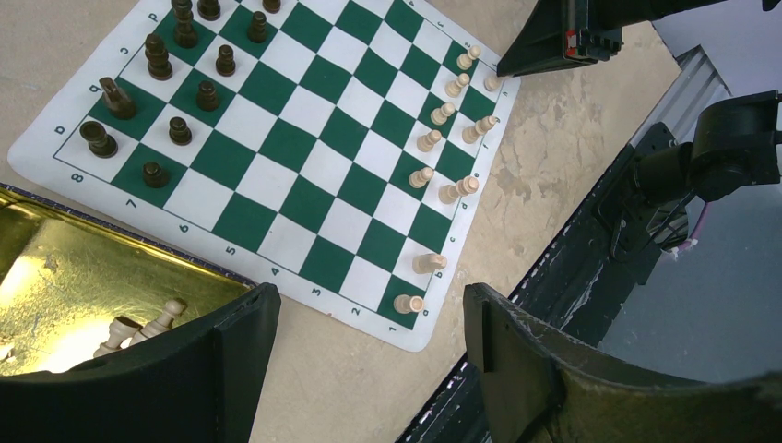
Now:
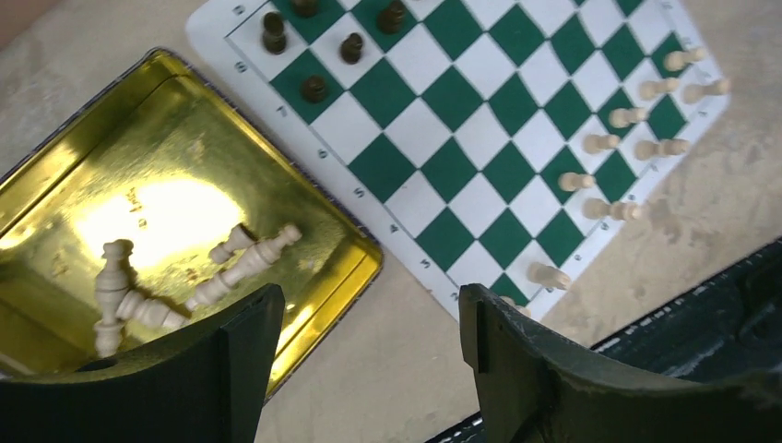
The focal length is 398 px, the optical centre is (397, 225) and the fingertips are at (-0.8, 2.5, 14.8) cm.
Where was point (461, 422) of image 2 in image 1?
[408, 425]
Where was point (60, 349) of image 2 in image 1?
out of view
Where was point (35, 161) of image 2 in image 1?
out of view
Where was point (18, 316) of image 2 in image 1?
out of view
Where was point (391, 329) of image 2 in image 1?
[306, 363]
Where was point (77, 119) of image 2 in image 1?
out of view
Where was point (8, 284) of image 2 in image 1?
out of view
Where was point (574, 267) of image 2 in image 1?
[452, 248]
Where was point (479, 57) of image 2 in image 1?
[299, 106]
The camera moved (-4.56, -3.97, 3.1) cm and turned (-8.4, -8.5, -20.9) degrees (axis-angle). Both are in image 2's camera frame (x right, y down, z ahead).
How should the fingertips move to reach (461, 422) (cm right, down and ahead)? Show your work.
Match in image 1: (408, 425)
Lens distortion: small
With the camera's turn undone = (408, 425) rotated by (8.4, 8.5, 20.9) degrees = (406, 360)
Parallax in y = 360 - 422 = -62 px
Pixels from centre = 360 - 225 = 135 px
Depth = (focal length * move down - pixels from centre * move ahead) / parallax = (398 * (-3.97) - 135 * 3.1) / (-62) = (-1580.06 - 418.5) / (-62) = -1998.56 / (-62) = 32.2 cm
Right of the camera ~ 5.3 cm
Down from the camera ~ 16.1 cm
From the fingertips = (right, down, depth) - fingertips = (5.3, 16.1, 32.2) - (-0.8, 2.5, 14.8) = (6.1, 13.6, 17.4) cm
Would the fingertips close on that exact spot? no
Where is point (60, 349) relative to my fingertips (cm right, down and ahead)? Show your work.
Match in image 1: out of view, so can't triangulate
Depth ~ 22.4 cm
Right of the camera ~ -19.2 cm
Down from the camera ~ 7.1 cm
From the fingertips = (right, down, depth) - fingertips = (-19.2, 7.1, 22.4) - (-0.8, 2.5, 14.8) = (-18.4, 4.6, 7.6) cm
Would the fingertips close on that exact spot? no
